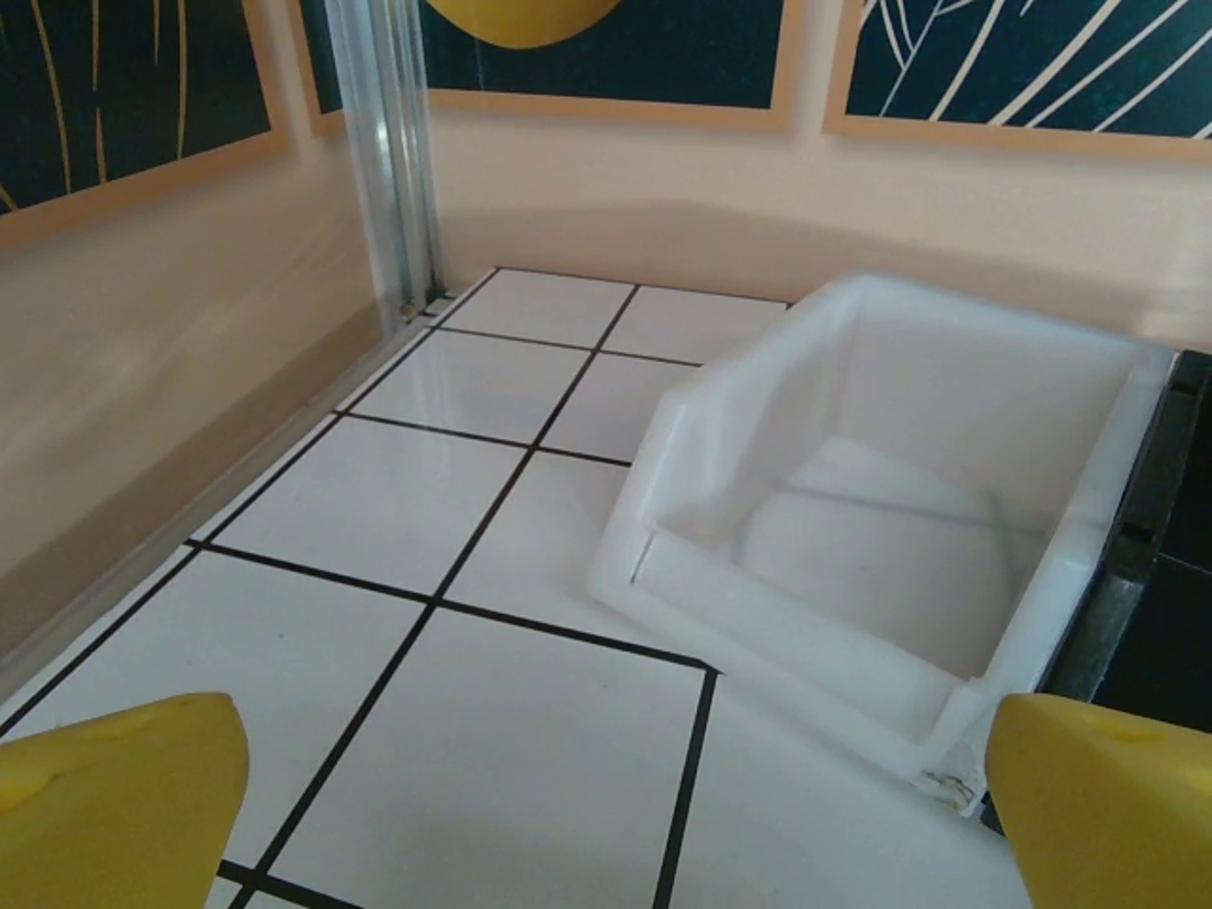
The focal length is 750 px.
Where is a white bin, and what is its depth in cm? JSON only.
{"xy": [864, 512], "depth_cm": 30.7}
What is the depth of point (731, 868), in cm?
19.0
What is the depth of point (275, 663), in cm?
24.2
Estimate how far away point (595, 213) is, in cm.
48.9
